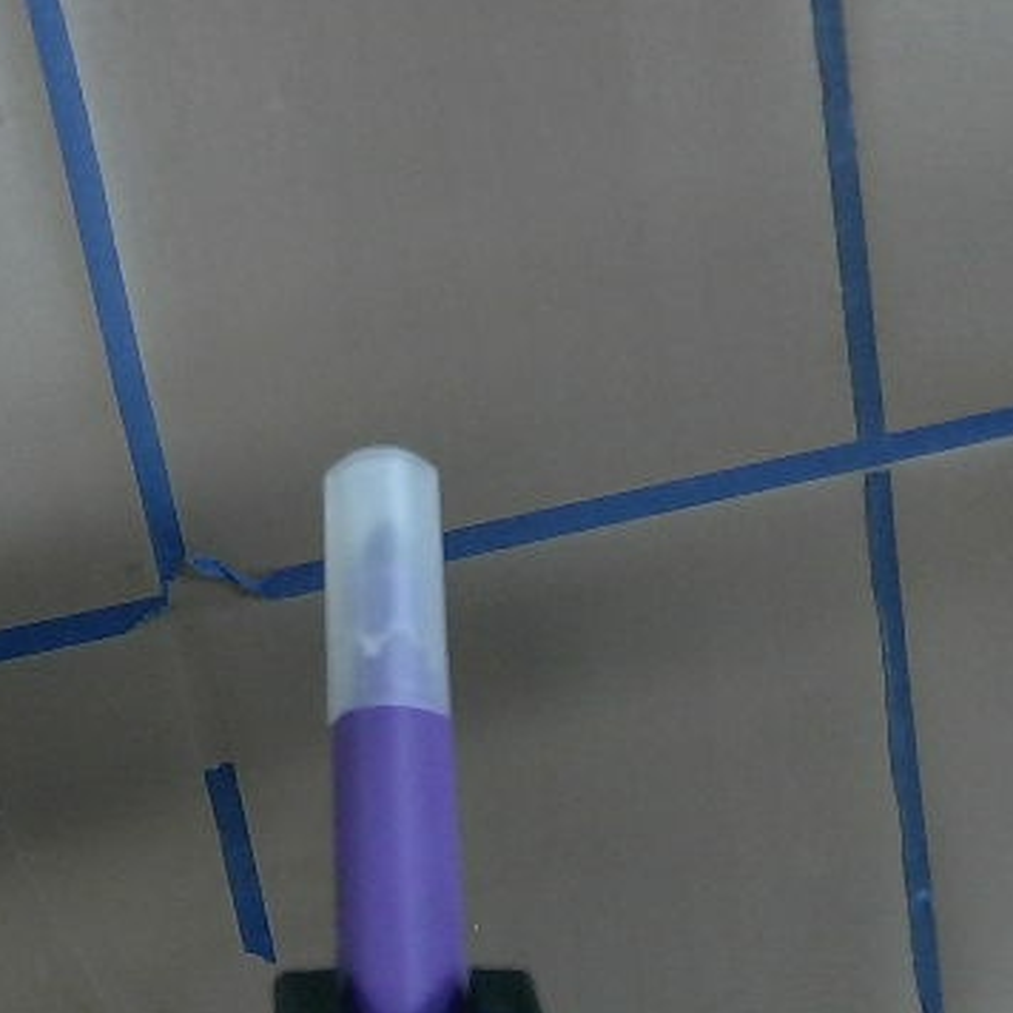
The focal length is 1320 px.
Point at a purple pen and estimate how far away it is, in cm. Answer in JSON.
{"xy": [385, 581], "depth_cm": 17.8}
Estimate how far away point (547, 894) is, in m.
0.462
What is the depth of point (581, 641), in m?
0.446
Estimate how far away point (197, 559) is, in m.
0.423
